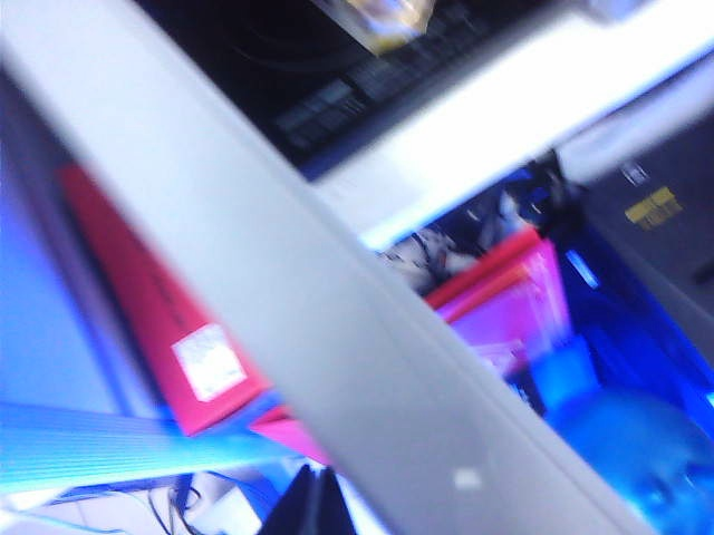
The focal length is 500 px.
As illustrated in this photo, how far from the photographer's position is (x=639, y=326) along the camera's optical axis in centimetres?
65.1

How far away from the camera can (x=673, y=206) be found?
64.4 centimetres

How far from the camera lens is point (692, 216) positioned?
2.091ft

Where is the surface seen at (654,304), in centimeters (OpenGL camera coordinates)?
(34.7, -4.4, -61.4)

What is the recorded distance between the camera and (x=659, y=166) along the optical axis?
0.664 meters

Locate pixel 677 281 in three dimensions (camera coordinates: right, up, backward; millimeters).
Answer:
(374, -15, -611)

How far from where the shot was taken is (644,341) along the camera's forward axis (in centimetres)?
65.3

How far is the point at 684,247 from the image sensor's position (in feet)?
2.050

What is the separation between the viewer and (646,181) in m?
0.658

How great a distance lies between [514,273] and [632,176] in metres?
0.237

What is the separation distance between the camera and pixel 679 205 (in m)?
0.644

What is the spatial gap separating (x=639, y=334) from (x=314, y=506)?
0.678 m

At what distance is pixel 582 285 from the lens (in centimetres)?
70.2

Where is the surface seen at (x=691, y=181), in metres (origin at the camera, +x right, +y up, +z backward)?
(0.417, 0.113, -0.654)
